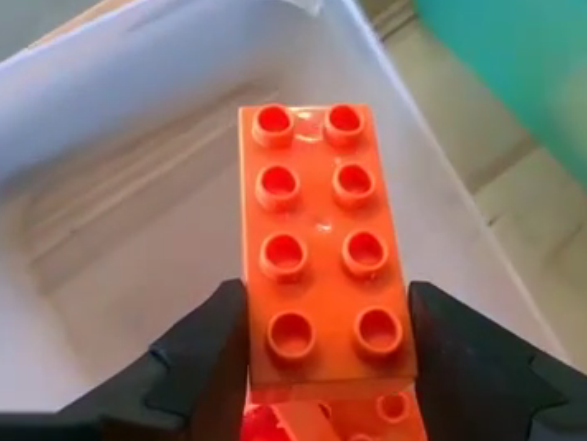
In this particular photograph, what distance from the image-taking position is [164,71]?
167 millimetres

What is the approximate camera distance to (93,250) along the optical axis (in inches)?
7.22

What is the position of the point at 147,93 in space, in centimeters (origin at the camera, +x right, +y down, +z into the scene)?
(-4.8, -4.2, 17.4)

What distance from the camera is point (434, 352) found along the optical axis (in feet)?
0.283

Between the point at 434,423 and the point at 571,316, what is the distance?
0.126 meters

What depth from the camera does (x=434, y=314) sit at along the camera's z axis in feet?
0.294

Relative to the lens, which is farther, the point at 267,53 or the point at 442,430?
the point at 267,53

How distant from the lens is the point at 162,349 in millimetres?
74

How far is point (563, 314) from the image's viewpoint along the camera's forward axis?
18.8 cm

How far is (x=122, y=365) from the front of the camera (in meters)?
0.178

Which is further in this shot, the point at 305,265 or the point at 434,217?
the point at 434,217

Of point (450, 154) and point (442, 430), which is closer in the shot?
point (442, 430)

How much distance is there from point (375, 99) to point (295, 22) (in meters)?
0.037

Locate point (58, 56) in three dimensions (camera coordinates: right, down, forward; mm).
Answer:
(-59, -41, 132)

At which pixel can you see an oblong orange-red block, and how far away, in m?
(322,251), 0.105 m

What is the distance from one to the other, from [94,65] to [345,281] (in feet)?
0.306

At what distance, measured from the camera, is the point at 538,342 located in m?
0.127

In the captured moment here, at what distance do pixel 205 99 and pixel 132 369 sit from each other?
138 mm
